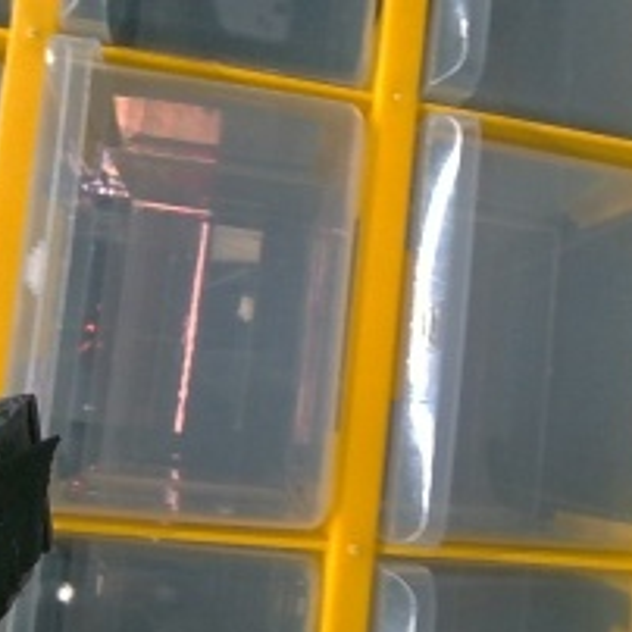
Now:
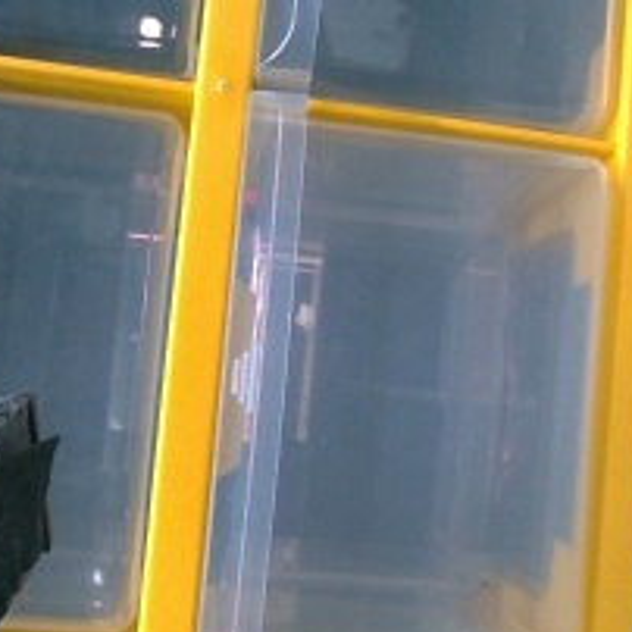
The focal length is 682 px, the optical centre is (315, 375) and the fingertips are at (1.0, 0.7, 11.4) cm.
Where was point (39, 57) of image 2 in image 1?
out of view
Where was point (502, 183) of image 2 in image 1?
[278, 126]
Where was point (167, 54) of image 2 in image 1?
out of view
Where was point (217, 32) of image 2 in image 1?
out of view
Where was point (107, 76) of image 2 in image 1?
out of view
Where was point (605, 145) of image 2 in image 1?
[365, 94]
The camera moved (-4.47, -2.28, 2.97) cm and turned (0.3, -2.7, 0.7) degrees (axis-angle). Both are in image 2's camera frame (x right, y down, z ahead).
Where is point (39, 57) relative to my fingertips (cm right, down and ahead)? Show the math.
Same point in image 1: out of view, so can't triangulate
Depth ~ 14.7 cm
Right of the camera = (x - centre x) * depth / focal length = (39 - 315) * 14.7 / 682 = -5.9 cm
Down from the camera = (y - centre y) * depth / focal length = (57 - 375) * 14.7 / 682 = -6.9 cm
Offset = (right, down, depth) - fingertips = (-5.9, -6.9, 14.7) - (1.0, 0.7, 11.4) = (-6.9, -7.6, 3.3) cm
Is that point where the fingertips would close? no
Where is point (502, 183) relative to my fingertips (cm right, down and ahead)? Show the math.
Same point in image 1: (278, 126)
Lens distortion: small
Without the rotation = (278, 126) rotated by (-0.3, 2.7, -0.7) degrees = (307, 131)
Shift in x = 307 - 502 = -195 px
Pixels from centre = 307 - 315 = -8 px
Depth = (focal length * move right - pixels from centre * move ahead) / shift = (682 * (-4.47) - (-8) * 2.97) / (-195) = (-3048.54 - (-23.76)) / (-195) = -3024.78 / (-195) = 15.5 cm
Right of the camera = (x - centre x) * depth / focal length = (502 - 315) * 15.5 / 682 = 4.2 cm
Down from the camera = (y - centre y) * depth / focal length = (183 - 375) * 15.5 / 682 = -4.4 cm
Offset = (right, down, depth) - fingertips = (4.2, -4.4, 15.5) - (1.0, 0.7, 11.4) = (3.2, -5.1, 4.1) cm
Is that point where the fingertips would close? no
